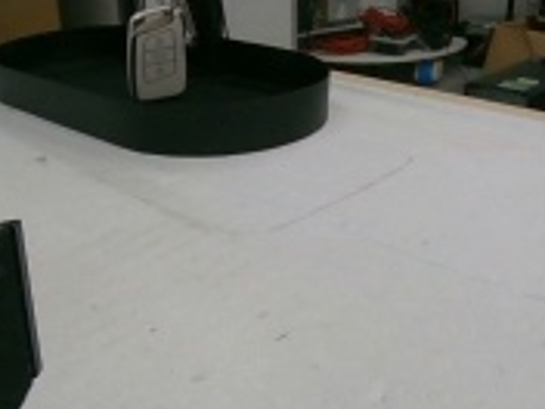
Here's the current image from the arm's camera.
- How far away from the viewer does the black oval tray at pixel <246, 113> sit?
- 379 mm
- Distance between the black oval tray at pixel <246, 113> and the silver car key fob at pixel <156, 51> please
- 117 mm
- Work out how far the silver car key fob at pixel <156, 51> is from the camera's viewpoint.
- 461 mm
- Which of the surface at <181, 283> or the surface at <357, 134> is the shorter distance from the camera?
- The surface at <181, 283>
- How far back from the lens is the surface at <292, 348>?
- 220 mm
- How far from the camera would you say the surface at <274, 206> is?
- 323 mm
